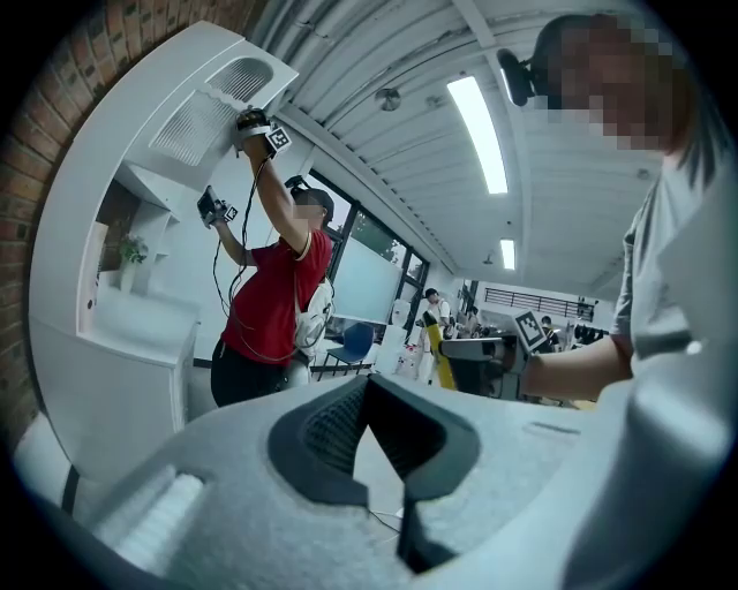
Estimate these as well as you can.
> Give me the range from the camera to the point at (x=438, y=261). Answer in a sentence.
Measured from the camera, the point at (x=438, y=261) is 406 cm away.
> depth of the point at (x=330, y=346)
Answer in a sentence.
The z-distance from the camera to the point at (x=330, y=346) is 244 cm.
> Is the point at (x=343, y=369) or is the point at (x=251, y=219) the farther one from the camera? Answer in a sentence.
For the point at (x=343, y=369) versus the point at (x=251, y=219), the deeper object is the point at (x=343, y=369).
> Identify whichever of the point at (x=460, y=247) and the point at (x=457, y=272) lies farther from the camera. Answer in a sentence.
Of the point at (x=460, y=247) and the point at (x=457, y=272), the camera is farther from the point at (x=457, y=272).
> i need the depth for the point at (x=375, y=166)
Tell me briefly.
The depth at the point at (x=375, y=166) is 206 cm.
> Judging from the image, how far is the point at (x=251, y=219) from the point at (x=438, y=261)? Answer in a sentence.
Measured point to point, the point at (x=251, y=219) and the point at (x=438, y=261) are 388 cm apart.
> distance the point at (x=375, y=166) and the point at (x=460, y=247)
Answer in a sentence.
The distance of the point at (x=375, y=166) from the point at (x=460, y=247) is about 252 cm.
